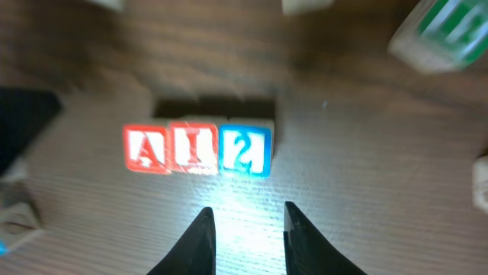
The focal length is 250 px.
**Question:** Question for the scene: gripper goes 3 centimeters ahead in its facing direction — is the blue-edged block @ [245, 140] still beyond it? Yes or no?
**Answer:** Yes

